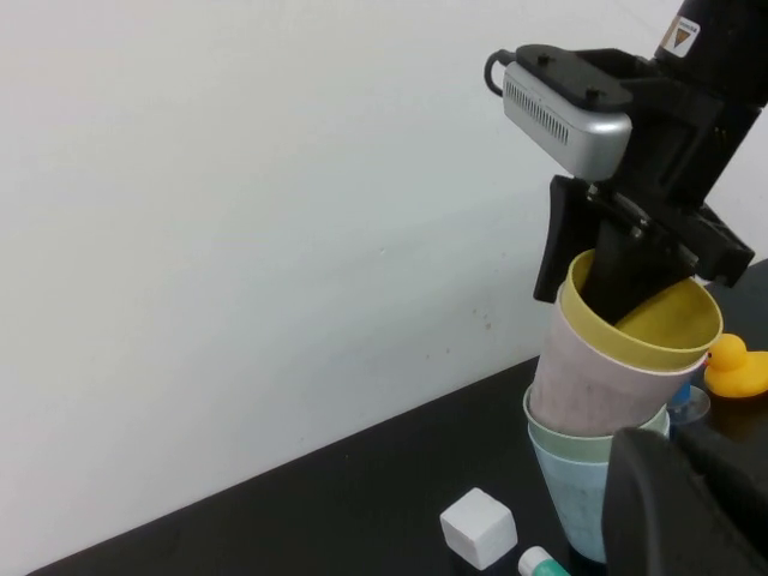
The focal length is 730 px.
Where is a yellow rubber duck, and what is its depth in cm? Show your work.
Position in the image: (737, 372)
Edge pixels: (736, 336), (736, 397)
Span in the image = 397 - 336 = 61 px
True span ≈ 4.8 cm
Depth = focal length · true span / span in the image = 730 · 4.8 / 61 = 57.4 cm
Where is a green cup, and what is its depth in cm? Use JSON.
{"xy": [580, 449], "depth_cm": 38.9}
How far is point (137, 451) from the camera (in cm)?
59.0
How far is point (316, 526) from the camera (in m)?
0.54
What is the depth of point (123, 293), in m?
0.55
